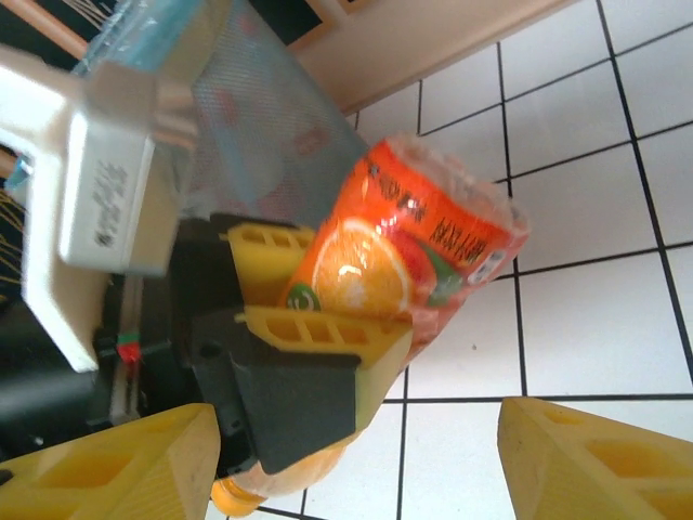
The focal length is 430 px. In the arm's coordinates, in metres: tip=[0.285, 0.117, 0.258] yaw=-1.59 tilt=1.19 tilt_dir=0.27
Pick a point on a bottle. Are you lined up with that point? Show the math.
Bottle: pixel (433, 237)
Spot straight below the gripper: (601, 516)
Gap right in the image ~ 0.017 m, ignoring height (the point only appears left of the landing spot because of the viewpoint)
Gap up in the image ~ 0.054 m
Image right, in the arm's axes = (cos(yaw), sin(yaw)) = (cos(-1.59), sin(-1.59)) = (-0.019, -1.000)
Image up, in the arm's axes = (-sin(yaw), cos(yaw)) = (1.000, -0.019)
Move = gap right * image right + gap up * image up = 0.017 * (-0.019, -1.000) + 0.054 * (1.000, -0.019) = (0.054, -0.018) m
Goal = tip + move = (0.285, 0.117) + (0.054, -0.018) = (0.339, 0.099) m
Distance to move = sqrt(0.054**2 + (-0.018)**2) = 0.057 m
Lined up (within 0.02 m)? 0.057 >= 0.02, so no
